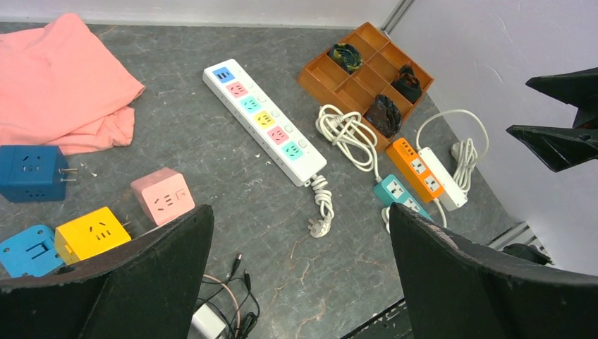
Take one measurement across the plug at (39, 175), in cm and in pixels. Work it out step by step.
True size ≈ 7.6 cm
Opposite edges: (39, 146), (39, 201)
Size in the image = 201 - 146 = 55 px
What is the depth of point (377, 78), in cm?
78.6
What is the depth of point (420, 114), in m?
0.859
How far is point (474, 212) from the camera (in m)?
0.756
